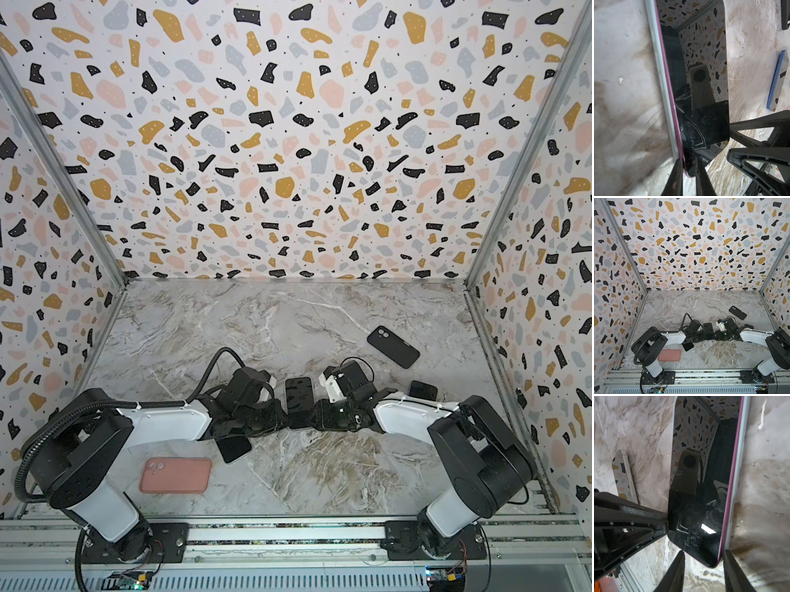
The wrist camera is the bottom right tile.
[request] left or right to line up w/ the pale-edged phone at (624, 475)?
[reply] left
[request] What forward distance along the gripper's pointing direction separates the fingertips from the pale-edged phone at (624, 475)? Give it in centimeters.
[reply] 13.7 cm
